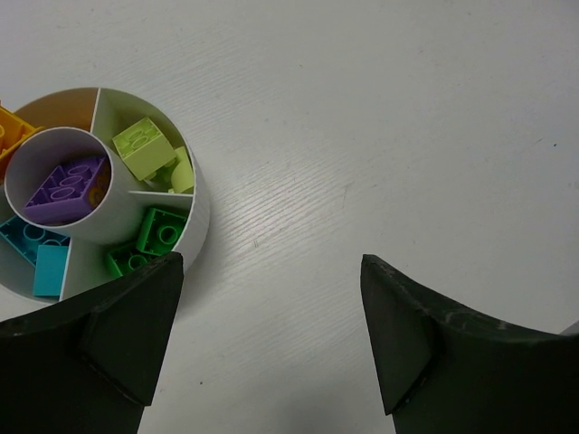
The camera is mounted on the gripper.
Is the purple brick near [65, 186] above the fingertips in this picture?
Yep.
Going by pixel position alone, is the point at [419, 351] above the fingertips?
Nope.
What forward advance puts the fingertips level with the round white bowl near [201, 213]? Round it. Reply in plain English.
3 inches.
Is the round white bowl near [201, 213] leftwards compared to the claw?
yep
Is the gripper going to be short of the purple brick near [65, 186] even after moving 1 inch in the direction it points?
yep
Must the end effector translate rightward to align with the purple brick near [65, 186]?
nope
